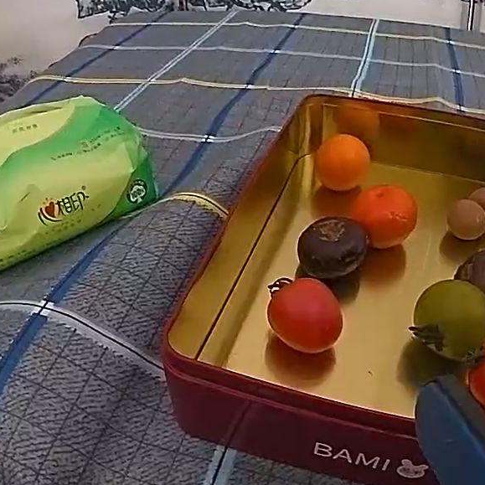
Set down on a tray, which would leave less free space on it, the orange at (341, 159) or the green packet at (38, 174)?
(A) the orange
(B) the green packet
B

Assuming grippers parked at each side edge of the image and the closer one picks things up, will the right gripper pick up the green packet at (38, 174)?
(A) no
(B) yes
A

Would the orange at (341, 159) have to move rightward in the image to sit directly above or below the green fruit at (453, 314)?
(A) no
(B) yes
B

If the robot turned its wrist camera as little as possible so that the orange at (341, 159) just slipped out of view, would it turn right or left?
(A) right
(B) left
B

Held up at the same distance, which would hide a smaller area of the wall behind it, the dark fruit at (332, 246) or the green packet at (38, 174)?
(A) the green packet
(B) the dark fruit
B

If you cut the photo vertically between the green packet at (38, 174) and the green fruit at (453, 314), would the green fruit at (453, 314) be on the left-hand piece?
(A) no
(B) yes
A

